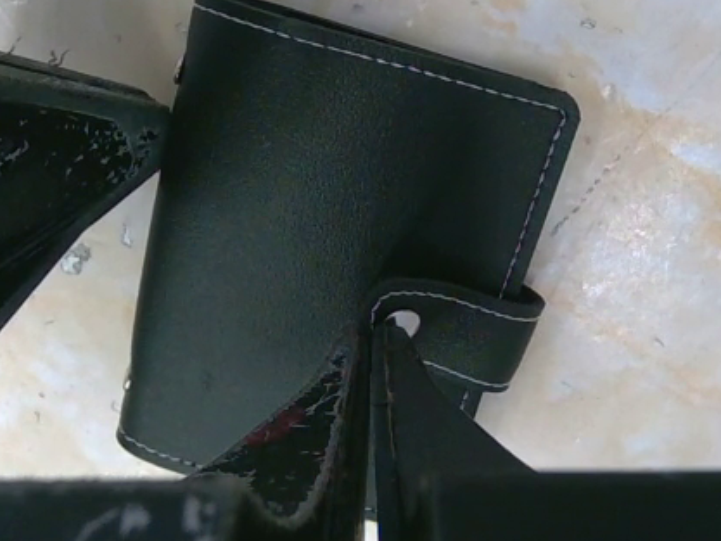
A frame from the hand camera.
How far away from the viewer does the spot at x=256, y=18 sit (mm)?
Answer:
149mm, roughly.
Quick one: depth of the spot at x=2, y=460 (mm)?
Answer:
I'd estimate 206mm.
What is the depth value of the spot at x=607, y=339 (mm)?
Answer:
166mm from the camera.
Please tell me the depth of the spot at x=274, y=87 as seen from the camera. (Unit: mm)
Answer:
The depth is 152mm.
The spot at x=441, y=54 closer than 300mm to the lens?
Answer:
Yep.
